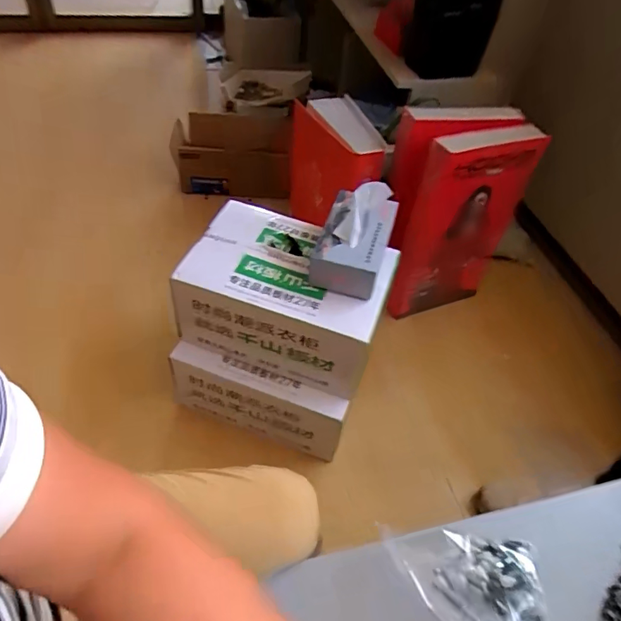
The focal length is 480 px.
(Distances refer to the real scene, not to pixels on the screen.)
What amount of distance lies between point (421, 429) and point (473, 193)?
0.566 metres

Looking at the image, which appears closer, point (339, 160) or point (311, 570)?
point (311, 570)

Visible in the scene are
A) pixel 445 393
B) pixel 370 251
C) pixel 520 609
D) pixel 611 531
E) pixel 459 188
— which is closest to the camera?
pixel 520 609

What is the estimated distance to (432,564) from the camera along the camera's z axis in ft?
1.665

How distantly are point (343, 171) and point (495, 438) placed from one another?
74.7 centimetres

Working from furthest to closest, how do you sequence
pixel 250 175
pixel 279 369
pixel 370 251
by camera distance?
pixel 250 175
pixel 279 369
pixel 370 251

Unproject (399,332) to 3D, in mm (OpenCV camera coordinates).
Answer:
(237, 60, 1280)

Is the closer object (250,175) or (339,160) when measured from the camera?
(339,160)

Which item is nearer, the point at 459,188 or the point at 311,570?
the point at 311,570

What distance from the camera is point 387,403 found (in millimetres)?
1213

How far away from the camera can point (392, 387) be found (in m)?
1.223

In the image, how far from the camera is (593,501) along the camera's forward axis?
571mm

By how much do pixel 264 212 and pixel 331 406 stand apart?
1.381 feet

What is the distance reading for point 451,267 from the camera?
1.236 metres

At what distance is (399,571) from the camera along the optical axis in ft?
1.655

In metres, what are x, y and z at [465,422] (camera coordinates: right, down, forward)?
(0.376, 0.272, 1.170)

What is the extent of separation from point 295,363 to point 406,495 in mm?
455

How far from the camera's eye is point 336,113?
53.38 inches

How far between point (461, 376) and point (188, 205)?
1055mm

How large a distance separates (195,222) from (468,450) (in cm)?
114.5

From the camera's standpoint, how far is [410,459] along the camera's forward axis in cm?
114.1

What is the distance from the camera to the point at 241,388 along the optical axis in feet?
3.147

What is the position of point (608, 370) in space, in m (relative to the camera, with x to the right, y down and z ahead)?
(0.794, 0.159, 1.279)
